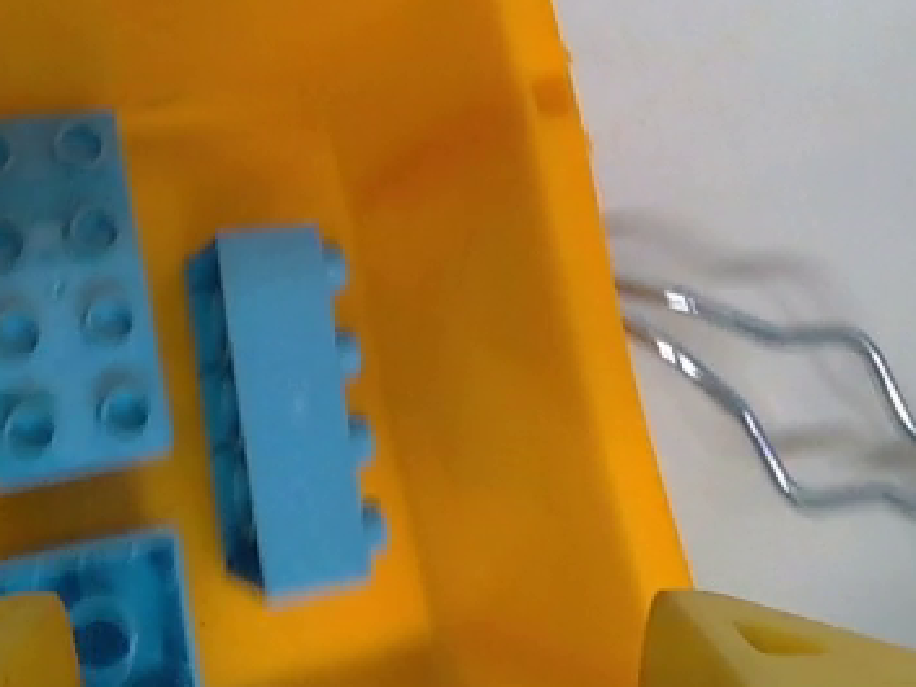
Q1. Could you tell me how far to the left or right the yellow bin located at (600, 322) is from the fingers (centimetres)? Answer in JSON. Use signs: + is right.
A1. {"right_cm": 4}

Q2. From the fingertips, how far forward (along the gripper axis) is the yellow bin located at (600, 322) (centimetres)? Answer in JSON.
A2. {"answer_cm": 6}

